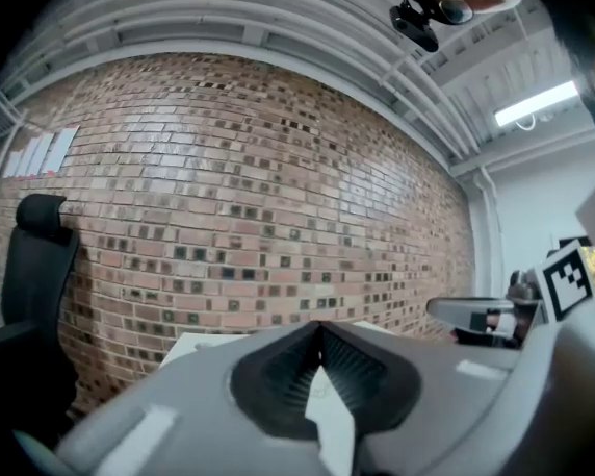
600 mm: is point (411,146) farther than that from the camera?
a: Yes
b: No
a
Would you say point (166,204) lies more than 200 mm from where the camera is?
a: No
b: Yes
b
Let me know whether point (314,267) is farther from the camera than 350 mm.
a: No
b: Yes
b
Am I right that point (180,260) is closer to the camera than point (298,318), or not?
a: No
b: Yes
b
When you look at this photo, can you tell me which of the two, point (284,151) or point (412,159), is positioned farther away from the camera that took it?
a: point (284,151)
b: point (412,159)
b
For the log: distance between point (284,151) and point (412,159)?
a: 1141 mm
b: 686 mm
a
